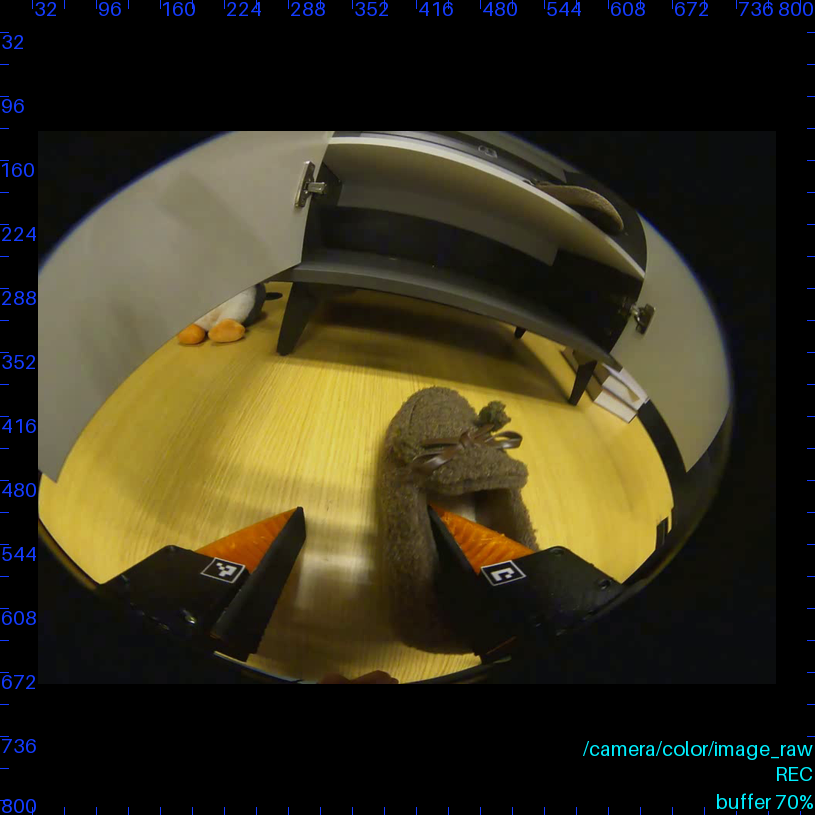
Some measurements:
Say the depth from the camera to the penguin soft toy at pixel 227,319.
It's about 258 mm away.
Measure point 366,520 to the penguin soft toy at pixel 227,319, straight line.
Around 339 mm.
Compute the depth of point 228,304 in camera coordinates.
250 mm.
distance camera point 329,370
It's 279 mm away.
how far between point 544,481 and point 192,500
roughly 339 mm
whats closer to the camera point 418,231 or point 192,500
It's point 192,500.
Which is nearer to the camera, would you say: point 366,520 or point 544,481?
That's point 366,520.
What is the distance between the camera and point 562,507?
Around 211 mm.
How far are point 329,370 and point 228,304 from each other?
~196 mm
